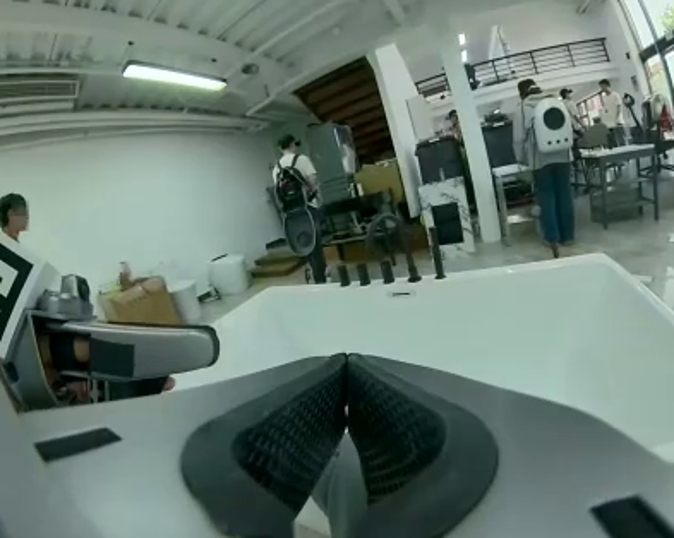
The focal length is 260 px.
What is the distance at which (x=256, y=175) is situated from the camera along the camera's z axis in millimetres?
4416

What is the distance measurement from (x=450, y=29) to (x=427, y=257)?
2603 millimetres

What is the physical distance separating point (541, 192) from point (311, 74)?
310.9cm

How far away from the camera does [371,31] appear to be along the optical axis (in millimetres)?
2250

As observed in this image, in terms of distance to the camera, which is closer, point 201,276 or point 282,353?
point 282,353

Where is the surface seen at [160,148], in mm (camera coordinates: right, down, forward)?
(-2500, -1601, 2980)

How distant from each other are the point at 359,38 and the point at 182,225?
3.396m

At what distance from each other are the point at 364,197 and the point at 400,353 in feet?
7.302

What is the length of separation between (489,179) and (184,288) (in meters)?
3.592

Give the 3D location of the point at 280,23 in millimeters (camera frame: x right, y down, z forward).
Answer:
(-639, -2525, 1948)

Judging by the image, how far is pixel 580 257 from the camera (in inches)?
26.70

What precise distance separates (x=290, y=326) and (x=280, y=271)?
2.610 m

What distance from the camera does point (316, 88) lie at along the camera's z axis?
3.375 meters

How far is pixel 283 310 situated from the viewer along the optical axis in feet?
4.125

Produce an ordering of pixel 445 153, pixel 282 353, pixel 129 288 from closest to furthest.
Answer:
pixel 282 353
pixel 129 288
pixel 445 153

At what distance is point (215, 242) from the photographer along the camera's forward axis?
12.353 ft

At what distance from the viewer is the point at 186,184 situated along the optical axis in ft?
10.980

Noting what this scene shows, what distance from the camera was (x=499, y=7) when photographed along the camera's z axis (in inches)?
64.26

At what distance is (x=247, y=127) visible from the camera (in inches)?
157.40

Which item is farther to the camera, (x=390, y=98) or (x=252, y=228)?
(x=252, y=228)

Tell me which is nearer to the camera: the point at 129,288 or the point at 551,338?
the point at 551,338

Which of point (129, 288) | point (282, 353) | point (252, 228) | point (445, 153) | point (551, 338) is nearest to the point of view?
point (551, 338)

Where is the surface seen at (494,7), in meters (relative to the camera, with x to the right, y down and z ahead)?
(1.697, -2.766, 1.630)
